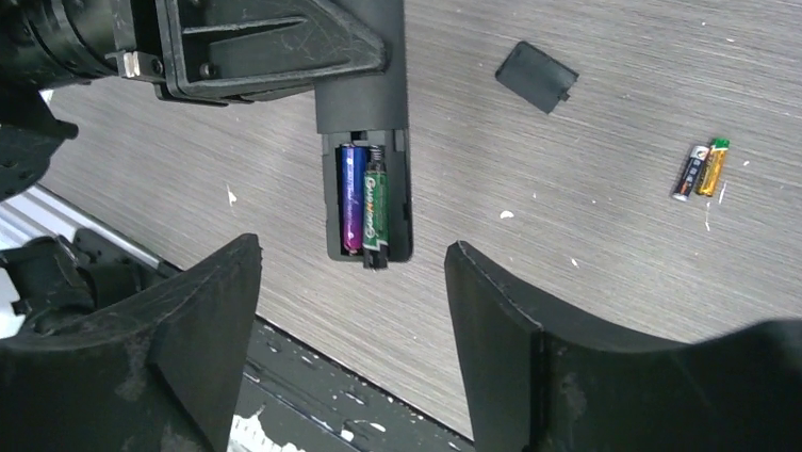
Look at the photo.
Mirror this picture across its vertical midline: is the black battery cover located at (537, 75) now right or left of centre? left
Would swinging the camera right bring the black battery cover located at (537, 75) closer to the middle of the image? yes
